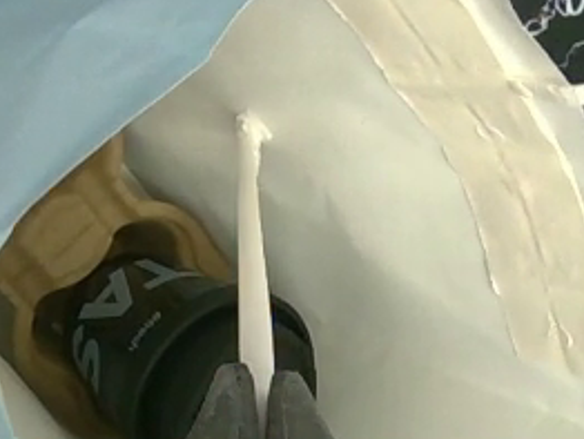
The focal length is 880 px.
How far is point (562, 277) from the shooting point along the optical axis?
25.4 cm

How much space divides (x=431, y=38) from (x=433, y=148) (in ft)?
0.157

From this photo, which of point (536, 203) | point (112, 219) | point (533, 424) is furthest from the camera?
point (112, 219)

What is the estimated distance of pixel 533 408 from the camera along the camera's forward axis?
0.298 metres

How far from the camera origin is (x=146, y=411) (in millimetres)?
319

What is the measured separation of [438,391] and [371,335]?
1.40 inches

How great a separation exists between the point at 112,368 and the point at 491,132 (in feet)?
0.591

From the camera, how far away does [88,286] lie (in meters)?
0.380

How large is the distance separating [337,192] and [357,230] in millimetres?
18

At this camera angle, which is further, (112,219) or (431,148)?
(112,219)

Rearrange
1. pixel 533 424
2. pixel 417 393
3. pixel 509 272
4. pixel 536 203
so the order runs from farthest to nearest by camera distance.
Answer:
1. pixel 417 393
2. pixel 533 424
3. pixel 509 272
4. pixel 536 203

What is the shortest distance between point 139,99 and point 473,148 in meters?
0.124

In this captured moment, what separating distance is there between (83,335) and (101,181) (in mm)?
68

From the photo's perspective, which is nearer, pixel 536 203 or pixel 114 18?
pixel 114 18

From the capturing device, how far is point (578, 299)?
0.838ft

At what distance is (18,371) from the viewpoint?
1.215ft

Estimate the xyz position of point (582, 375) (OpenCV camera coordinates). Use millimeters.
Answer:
(92, 50, 276)

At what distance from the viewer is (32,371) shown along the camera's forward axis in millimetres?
374

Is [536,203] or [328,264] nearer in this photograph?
[536,203]

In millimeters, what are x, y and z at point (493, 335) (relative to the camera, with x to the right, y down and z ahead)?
(69, 40, 299)

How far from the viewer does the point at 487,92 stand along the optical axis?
0.717 feet

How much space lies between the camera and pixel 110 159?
0.380 metres

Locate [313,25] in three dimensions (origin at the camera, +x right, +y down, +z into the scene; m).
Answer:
(0.006, -0.052, 0.240)
